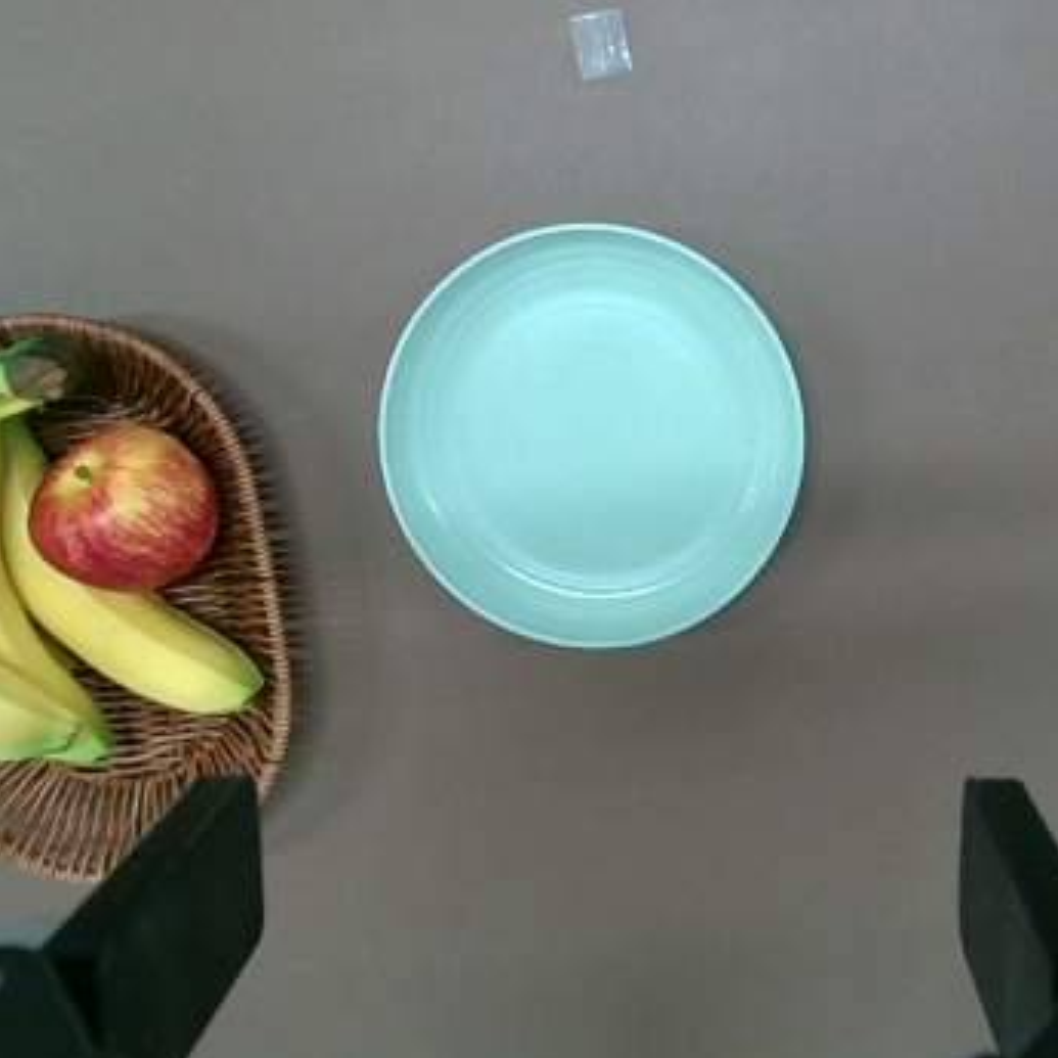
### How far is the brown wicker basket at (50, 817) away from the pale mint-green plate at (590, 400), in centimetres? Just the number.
34.1

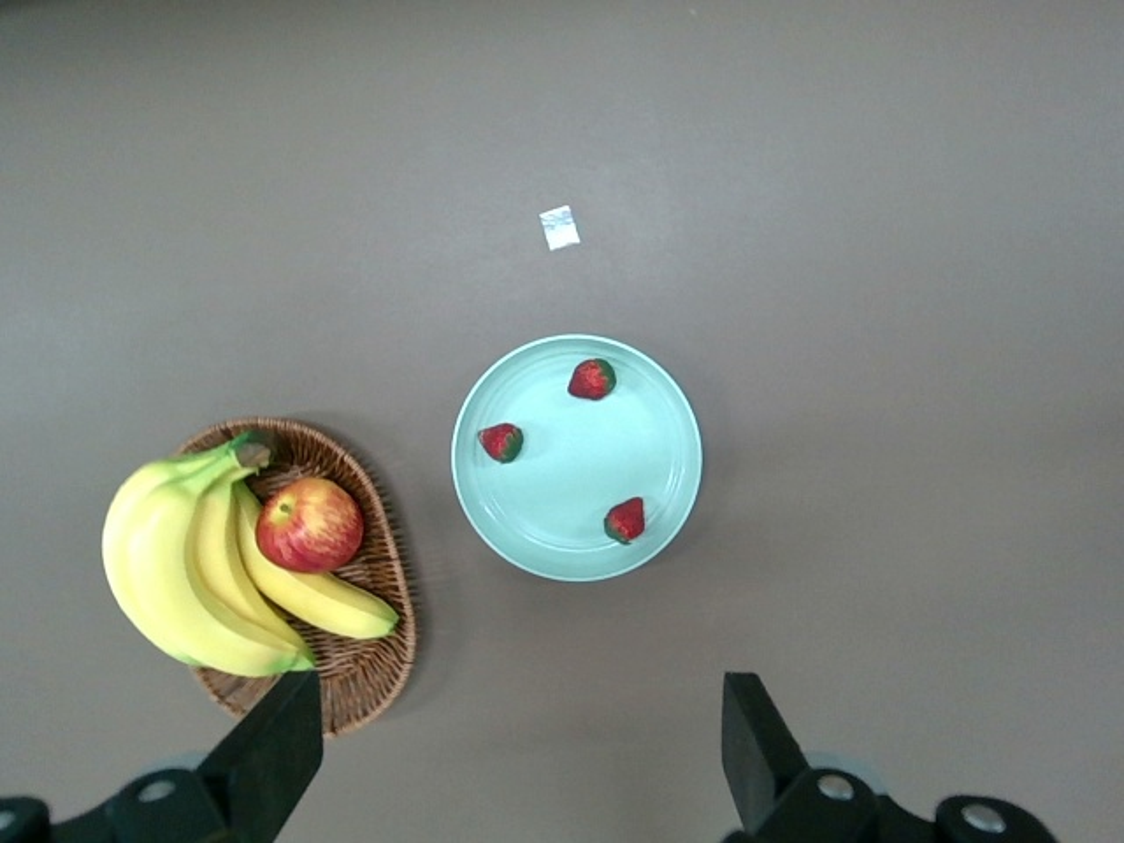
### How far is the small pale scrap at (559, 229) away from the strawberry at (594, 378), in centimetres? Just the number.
12.1

